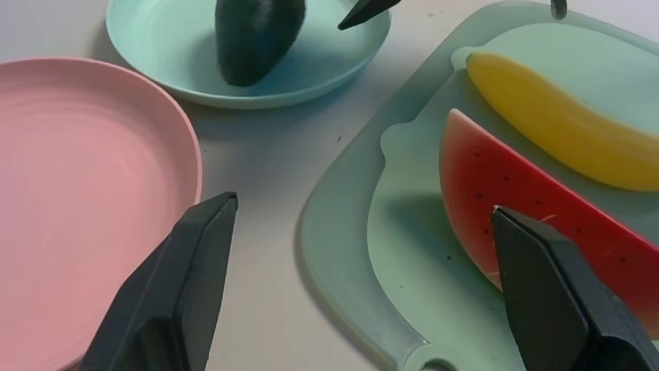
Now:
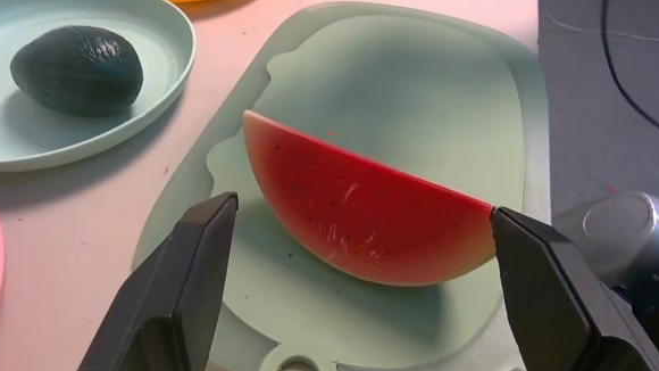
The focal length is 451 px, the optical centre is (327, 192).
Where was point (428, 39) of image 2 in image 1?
[628, 65]
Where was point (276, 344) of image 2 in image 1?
[425, 341]
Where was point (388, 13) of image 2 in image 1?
[586, 25]
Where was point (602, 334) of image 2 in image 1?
on the gripper
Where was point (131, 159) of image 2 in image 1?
[308, 119]
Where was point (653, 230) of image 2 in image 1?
out of view
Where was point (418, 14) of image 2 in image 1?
[621, 34]
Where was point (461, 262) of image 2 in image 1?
[652, 330]
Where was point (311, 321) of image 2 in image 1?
[461, 330]
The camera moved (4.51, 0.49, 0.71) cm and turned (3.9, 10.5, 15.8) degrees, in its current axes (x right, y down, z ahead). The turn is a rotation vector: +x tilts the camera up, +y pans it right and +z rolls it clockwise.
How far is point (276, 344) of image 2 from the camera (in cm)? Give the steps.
Same point in image 1: (425, 341)
Lens distortion: small
With the camera's turn undone = (425, 341) rotated by (-3.9, -10.5, -15.8) degrees = (384, 349)
Disparity in x = 384 − 276 = 108 px
Pixels from centre = 384 − 327 = 57 px
Depth = (focal length × move right − pixels from centre × move ahead) ÷ disparity = (451 × 4.51 − 57 × 0.71) ÷ 108 = (2034.01 − 40.47) ÷ 108 = 1993.54 ÷ 108 = 18.5 cm
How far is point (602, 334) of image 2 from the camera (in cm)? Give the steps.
Same point in image 1: it moves with the camera, so can't triangulate
Depth ≈ 7.6 cm
